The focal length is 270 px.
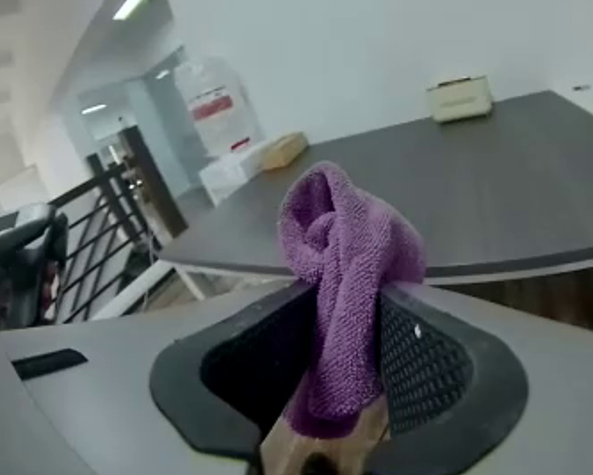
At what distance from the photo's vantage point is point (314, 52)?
906 mm

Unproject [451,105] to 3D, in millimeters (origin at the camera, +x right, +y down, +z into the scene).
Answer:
(490, -394, 680)

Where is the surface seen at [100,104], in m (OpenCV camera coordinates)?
(-3.359, -1.922, 3.677)

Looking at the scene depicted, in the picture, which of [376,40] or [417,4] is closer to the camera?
[417,4]

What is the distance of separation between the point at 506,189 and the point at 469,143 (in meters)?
0.262

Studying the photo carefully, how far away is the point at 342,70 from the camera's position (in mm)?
905

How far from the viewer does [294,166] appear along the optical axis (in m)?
1.021

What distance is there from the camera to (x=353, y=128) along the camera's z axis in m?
1.055

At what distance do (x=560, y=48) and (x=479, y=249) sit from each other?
2.898ft

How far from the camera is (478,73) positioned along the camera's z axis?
0.681 metres

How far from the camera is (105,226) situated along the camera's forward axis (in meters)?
3.100

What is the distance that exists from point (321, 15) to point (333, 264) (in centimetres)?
109.8

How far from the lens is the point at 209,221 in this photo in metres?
0.884

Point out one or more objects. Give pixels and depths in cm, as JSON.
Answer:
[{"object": "cloth", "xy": [339, 249], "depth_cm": 10.9}]

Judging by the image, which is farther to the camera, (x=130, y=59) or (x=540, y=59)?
(x=130, y=59)

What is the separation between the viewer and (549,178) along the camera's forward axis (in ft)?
1.131

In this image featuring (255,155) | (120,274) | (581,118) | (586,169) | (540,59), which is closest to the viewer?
(586,169)

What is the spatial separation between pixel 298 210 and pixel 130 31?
187.97 inches
